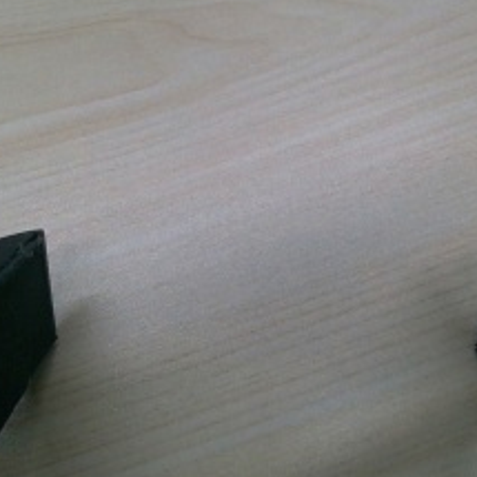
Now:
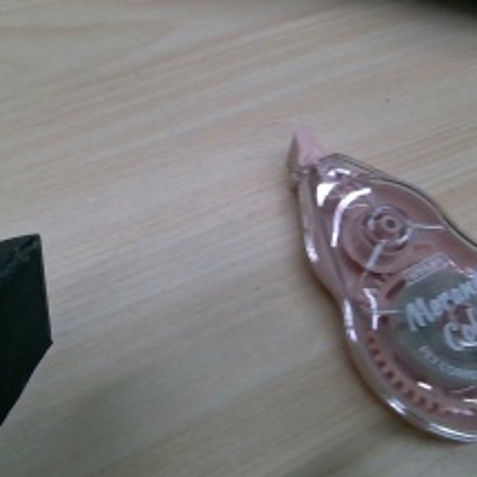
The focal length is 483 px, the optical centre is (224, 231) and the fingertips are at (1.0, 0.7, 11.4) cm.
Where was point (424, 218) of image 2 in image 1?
out of view
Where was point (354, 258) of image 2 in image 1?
out of view
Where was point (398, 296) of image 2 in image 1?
out of view
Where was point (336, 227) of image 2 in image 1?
out of view
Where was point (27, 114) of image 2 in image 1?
[411, 67]
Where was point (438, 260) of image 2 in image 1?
out of view
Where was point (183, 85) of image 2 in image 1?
out of view
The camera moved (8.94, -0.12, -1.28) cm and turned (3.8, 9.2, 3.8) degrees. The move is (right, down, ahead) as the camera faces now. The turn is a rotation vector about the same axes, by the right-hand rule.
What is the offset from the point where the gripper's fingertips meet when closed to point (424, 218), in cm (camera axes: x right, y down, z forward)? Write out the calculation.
Match in image 1: out of view, so can't triangulate
Depth ≈ 13.3 cm
Right of the camera = (x − centre x) × depth / focal length = (424 − 224) × 13.3 / 483 = 5.5 cm
Down from the camera = (y − centre y) × depth / focal length = (218 − 231) × 13.3 / 483 = -0.4 cm
Offset = (right, down, depth) − fingertips = (5.5, -0.4, 13.3) − (1.0, 0.7, 11.4) = (4.5, -1.1, 1.9) cm
Between the fingers? no
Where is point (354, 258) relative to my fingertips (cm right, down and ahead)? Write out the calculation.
Match in image 1: out of view, so can't triangulate
Depth ≈ 12.7 cm
Right of the camera = (x − centre x) × depth / focal length = (354 − 224) × 12.7 / 483 = 3.4 cm
Down from the camera = (y − centre y) × depth / focal length = (258 − 231) × 12.7 / 483 = 0.7 cm
Offset = (right, down, depth) − fingertips = (3.4, 0.7, 12.7) − (1.0, 0.7, 11.4) = (2.4, 0.0, 1.3) cm
Between the fingers? maybe
